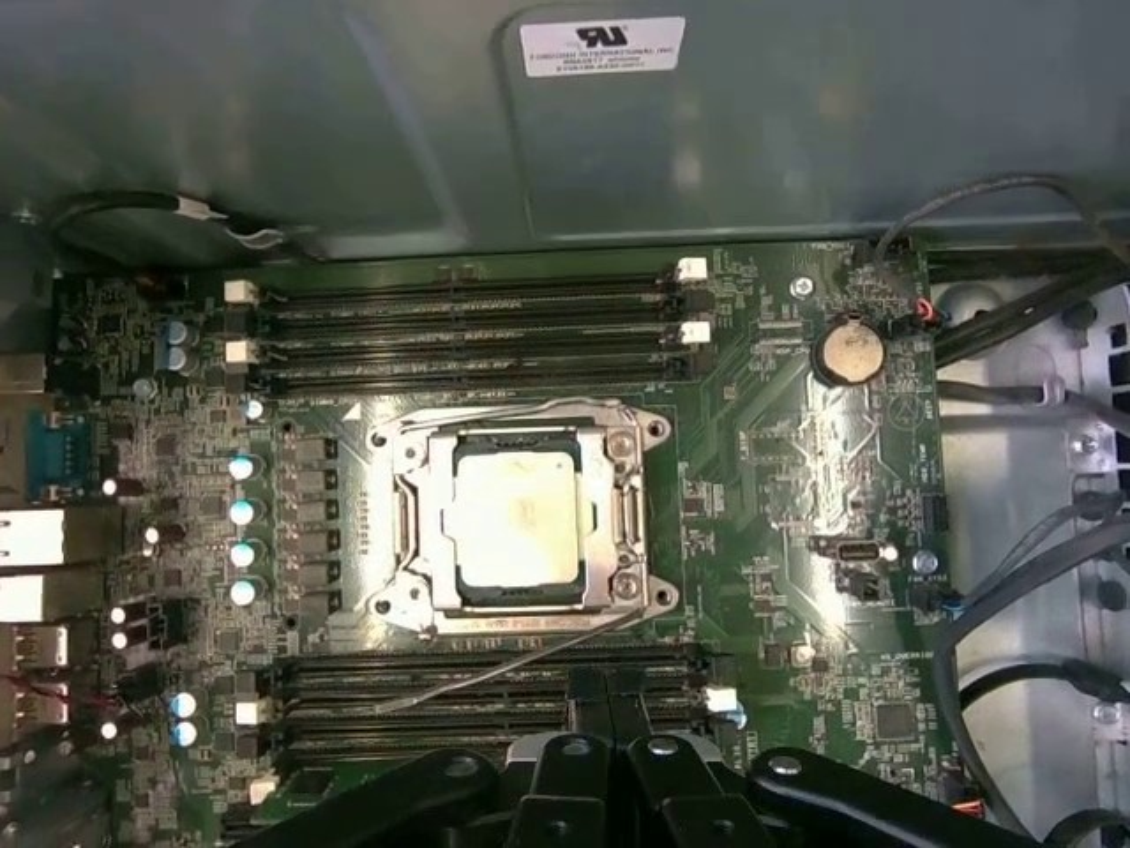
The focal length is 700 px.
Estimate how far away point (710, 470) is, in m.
0.236
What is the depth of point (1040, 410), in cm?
25.0
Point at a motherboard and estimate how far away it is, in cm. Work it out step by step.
Pixel: (385, 477)
Edges: (103, 563), (945, 514)
Apparent span = √((945 - 103)² + (563 - 514)²) = 843 px
True span ≈ 28.5 cm
Distance from the camera = focal length × true span / apparent span = 700 × 28.5 / 843 = 23.7 cm
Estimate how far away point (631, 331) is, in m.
0.237
